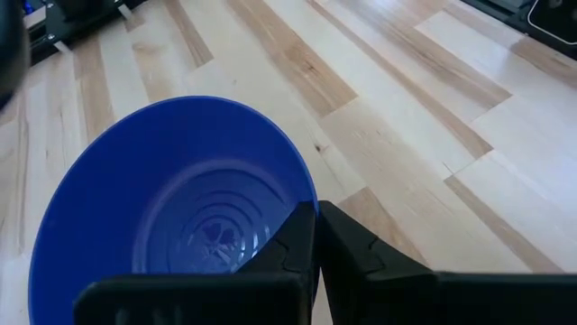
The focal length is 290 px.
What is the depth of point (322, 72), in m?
0.280
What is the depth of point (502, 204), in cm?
18.4
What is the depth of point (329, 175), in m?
0.225
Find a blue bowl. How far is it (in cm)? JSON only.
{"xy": [181, 190], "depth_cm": 16.0}
